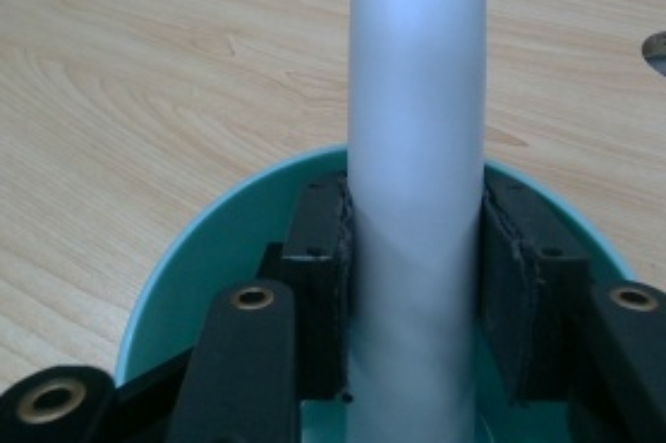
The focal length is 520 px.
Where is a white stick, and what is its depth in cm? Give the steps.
Location: (418, 49)
Edges: (350, 181), (479, 182)
Size in the image = √((479 - 350)² + (182 - 181)²) = 129 px
Physical size ≈ 2.3 cm
Distance = focal length × physical size / size in the image = 520 × 2.3 / 129 = 9.3 cm
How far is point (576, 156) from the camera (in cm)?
24.2
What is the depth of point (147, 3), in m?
0.342
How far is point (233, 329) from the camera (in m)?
0.063
